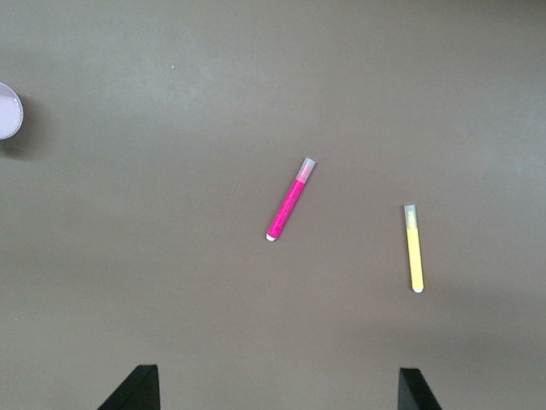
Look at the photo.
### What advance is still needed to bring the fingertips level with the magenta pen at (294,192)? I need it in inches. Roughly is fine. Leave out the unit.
17

